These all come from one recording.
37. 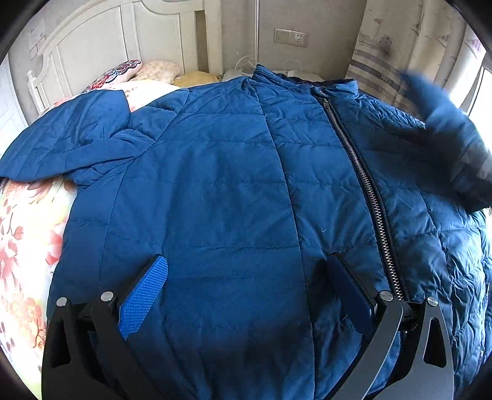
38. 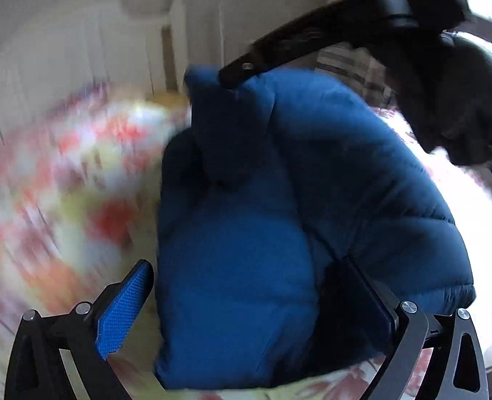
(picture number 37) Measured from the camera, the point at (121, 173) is 14 centimeters away.
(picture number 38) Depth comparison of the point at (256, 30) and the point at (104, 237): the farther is the point at (256, 30).
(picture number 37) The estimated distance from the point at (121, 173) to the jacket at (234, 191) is 10 centimeters.
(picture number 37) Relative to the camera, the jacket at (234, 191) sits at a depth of 14 centimeters.
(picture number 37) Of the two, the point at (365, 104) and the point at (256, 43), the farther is the point at (256, 43).
